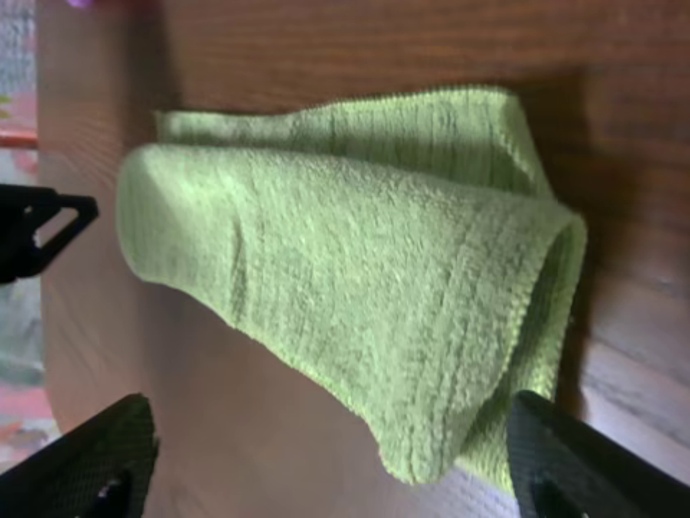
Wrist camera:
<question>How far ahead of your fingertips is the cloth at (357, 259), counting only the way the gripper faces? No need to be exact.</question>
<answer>about 3 inches</answer>
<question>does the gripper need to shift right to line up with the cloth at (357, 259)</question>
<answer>yes</answer>
